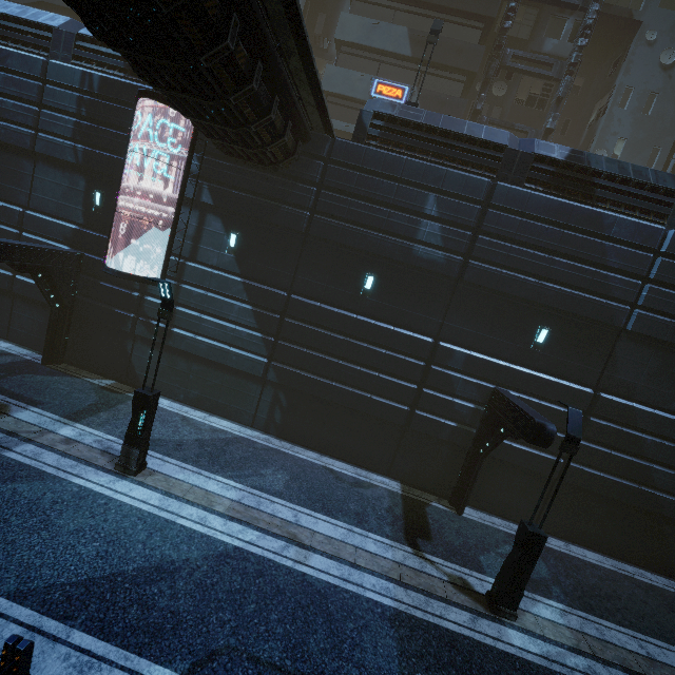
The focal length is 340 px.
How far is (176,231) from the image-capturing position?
13750 mm

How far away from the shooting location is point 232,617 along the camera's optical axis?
6676 millimetres

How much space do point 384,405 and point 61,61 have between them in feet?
62.7

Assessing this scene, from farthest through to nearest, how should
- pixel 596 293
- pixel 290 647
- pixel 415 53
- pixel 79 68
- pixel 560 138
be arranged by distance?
1. pixel 560 138
2. pixel 415 53
3. pixel 79 68
4. pixel 596 293
5. pixel 290 647

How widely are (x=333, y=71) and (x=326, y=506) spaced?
24328 mm

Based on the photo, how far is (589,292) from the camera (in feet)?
39.3

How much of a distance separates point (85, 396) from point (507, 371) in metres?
16.0

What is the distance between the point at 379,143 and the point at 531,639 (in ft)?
51.3

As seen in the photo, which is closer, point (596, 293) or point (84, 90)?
point (596, 293)

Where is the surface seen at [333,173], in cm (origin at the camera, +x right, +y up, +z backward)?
(-14, 608, -1252)

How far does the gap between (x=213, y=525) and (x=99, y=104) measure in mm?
16038

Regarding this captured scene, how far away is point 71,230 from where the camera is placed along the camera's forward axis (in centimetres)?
1409

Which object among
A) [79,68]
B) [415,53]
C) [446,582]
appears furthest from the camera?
[415,53]

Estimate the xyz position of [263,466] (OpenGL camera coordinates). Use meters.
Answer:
(-2.62, -4.55, -11.90)

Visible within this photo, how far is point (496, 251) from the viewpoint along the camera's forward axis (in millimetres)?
12125

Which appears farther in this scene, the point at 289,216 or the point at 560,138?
the point at 560,138

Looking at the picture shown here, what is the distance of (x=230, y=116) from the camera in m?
8.88

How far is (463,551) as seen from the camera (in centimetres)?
1075

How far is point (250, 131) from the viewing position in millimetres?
9492

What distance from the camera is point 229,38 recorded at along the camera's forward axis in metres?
6.58

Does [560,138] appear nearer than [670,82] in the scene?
No

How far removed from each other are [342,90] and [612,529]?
26365 mm

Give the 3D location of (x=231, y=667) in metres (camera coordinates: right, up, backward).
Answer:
(-1.85, -5.74, -5.88)
